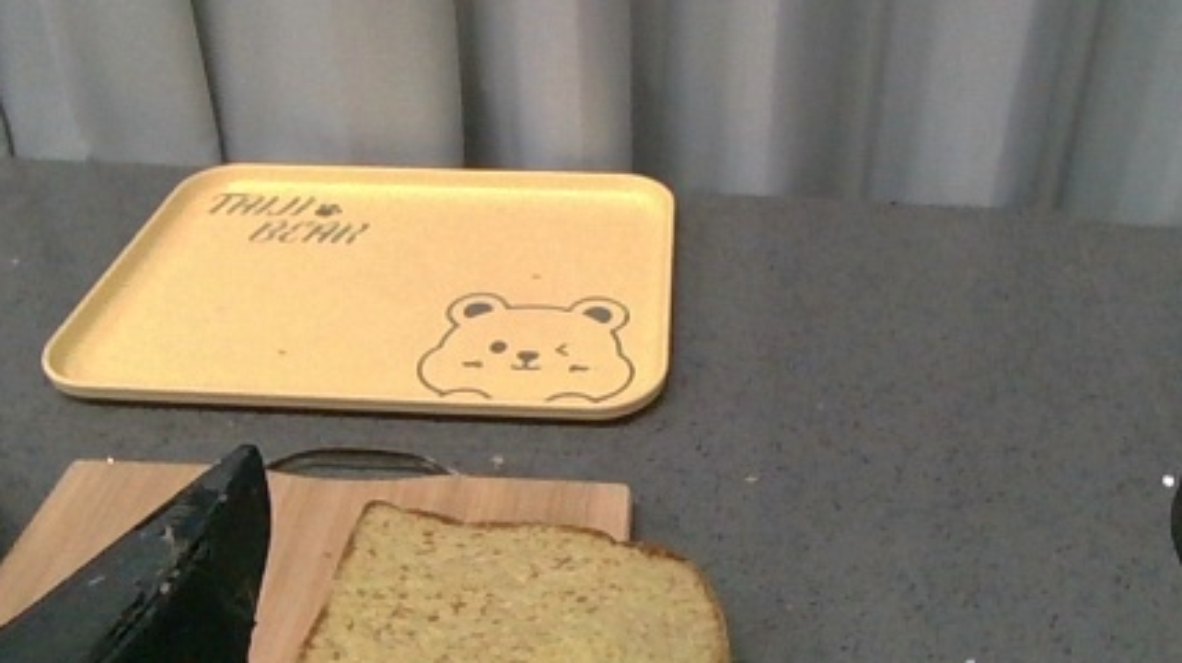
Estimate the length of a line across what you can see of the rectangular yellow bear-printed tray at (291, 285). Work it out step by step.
Actual size ≈ 31.4 cm
Edges: (100, 280), (669, 299)
Size in the image = √((669 - 100)² + (299 - 280)²) = 569 px
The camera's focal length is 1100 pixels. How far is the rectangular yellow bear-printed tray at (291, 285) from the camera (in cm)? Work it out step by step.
Distance from the camera = focal length · actual size / size in the image = 1100 · 31.4 / 569 = 60.7 cm
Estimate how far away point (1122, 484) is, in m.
0.48
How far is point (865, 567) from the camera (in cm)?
44.2
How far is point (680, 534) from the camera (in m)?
0.46
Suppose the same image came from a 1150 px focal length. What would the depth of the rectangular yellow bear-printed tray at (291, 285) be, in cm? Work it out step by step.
Distance from the camera = focal length · actual size / size in the image = 1150 · 31.4 / 569 = 63.5 cm
